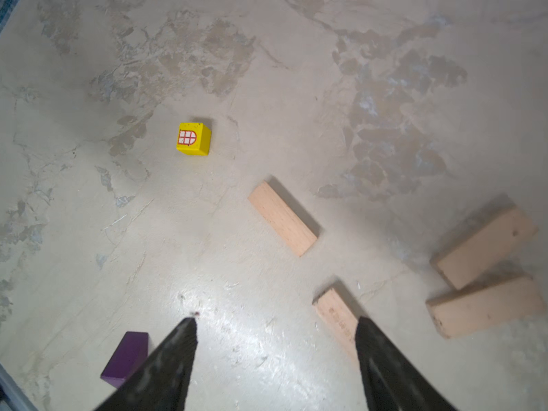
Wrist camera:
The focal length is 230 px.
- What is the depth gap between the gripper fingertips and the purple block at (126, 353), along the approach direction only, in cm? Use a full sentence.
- Along the tool axis, the purple block at (126, 353) sits beyond the tool tip by 8.7 centimeters.
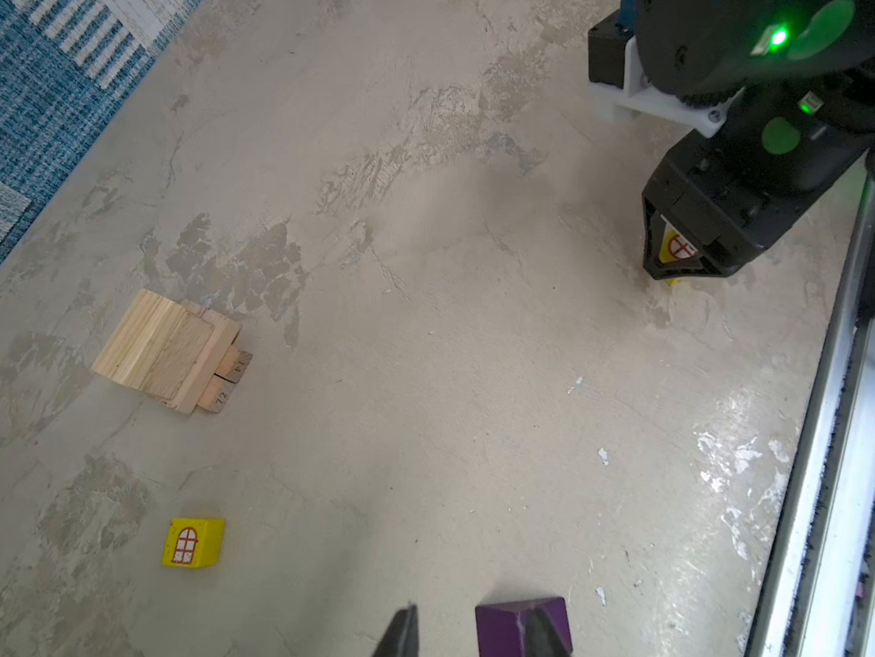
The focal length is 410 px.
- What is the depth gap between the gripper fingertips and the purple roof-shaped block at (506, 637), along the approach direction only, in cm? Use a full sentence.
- Along the tool axis, the purple roof-shaped block at (506, 637) sits beyond the tool tip by 8.5 centimeters.
